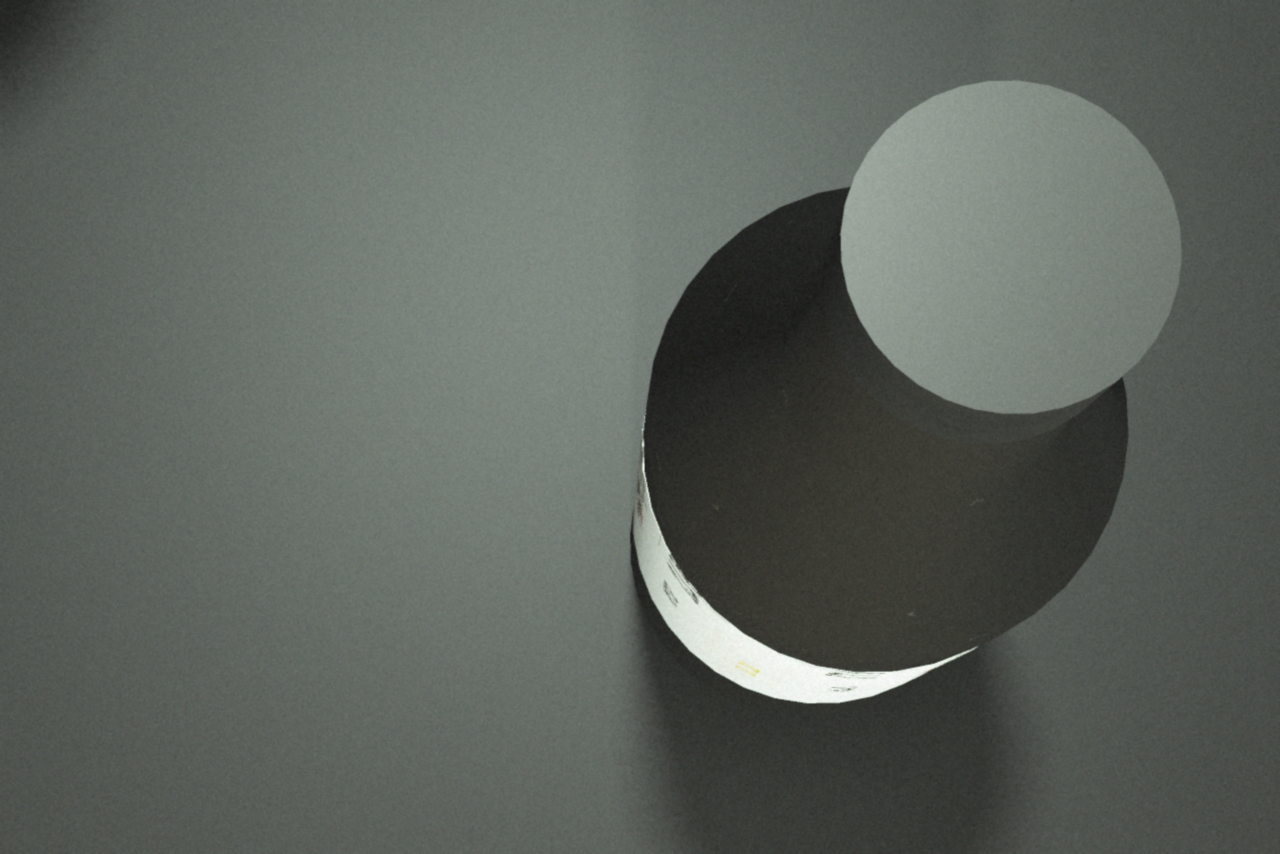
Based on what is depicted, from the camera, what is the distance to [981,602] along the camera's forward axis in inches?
11.69

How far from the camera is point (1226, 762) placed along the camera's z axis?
444 mm

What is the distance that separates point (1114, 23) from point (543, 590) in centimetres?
14.9

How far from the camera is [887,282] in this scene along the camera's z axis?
220 millimetres

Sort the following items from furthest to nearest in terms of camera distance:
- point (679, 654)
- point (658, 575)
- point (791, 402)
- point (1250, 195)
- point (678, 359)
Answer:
point (1250, 195) > point (679, 654) > point (658, 575) > point (678, 359) > point (791, 402)

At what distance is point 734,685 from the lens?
412 millimetres

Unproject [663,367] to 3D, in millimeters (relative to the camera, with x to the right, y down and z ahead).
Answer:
(3, -7, 309)

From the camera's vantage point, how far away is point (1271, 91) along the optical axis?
0.46 m

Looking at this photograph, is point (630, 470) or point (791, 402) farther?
point (630, 470)

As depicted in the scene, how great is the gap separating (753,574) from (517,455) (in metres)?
0.15

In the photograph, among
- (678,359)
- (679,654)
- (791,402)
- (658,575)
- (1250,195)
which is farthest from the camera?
(1250,195)

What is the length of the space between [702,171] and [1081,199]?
0.791 feet

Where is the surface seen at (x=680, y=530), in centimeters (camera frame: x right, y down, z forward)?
(0.5, 1.3, 30.8)

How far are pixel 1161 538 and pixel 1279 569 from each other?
0.02 metres

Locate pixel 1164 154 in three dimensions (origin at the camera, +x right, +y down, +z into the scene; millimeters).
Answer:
(96, -50, 461)

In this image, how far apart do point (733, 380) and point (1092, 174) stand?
0.239 feet

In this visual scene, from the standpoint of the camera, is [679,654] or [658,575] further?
[679,654]

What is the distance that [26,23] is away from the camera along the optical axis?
0.46 m

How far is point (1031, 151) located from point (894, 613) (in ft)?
0.28

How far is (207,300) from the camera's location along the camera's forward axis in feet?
1.49

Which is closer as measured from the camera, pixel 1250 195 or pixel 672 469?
pixel 672 469

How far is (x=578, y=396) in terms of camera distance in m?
0.45

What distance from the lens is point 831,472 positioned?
0.894ft
